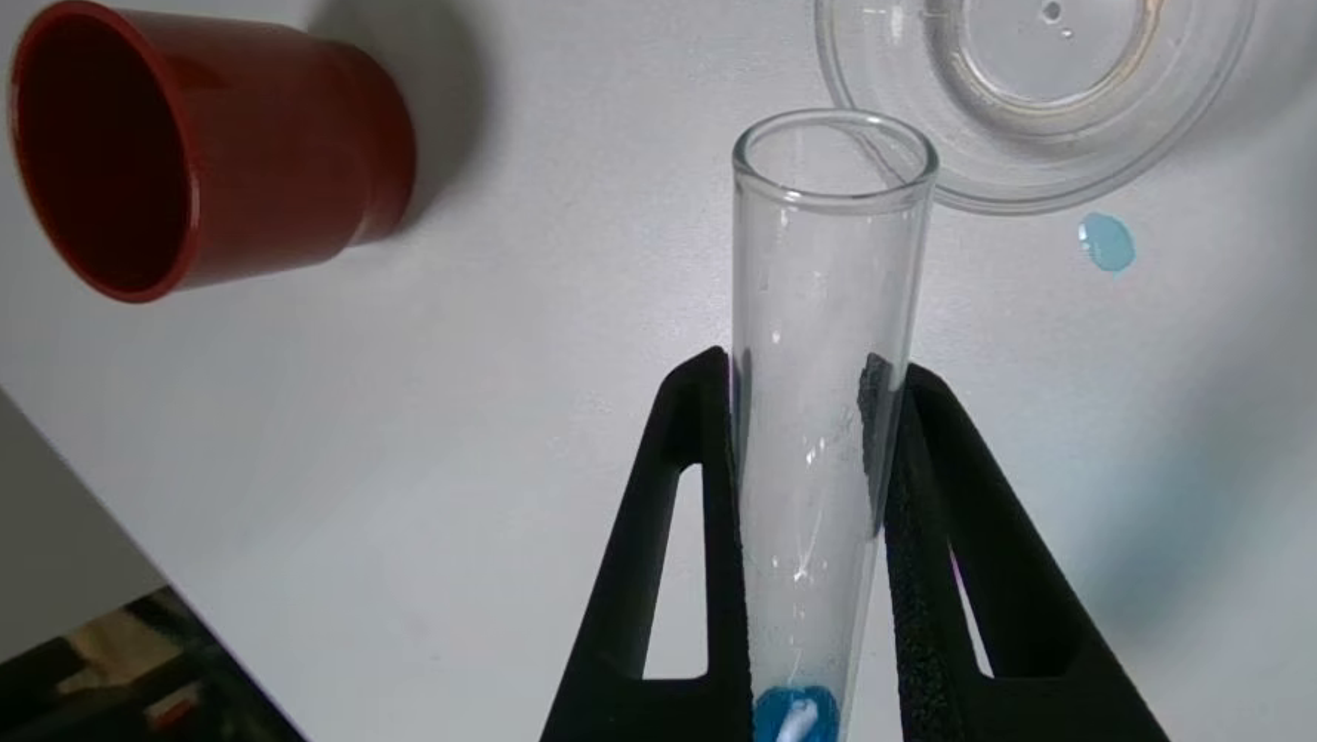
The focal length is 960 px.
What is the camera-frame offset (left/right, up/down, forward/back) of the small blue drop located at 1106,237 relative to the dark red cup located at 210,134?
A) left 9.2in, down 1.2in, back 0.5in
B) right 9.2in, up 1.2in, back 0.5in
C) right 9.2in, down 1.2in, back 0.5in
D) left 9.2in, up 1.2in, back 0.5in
C
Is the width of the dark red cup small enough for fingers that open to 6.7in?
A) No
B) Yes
B
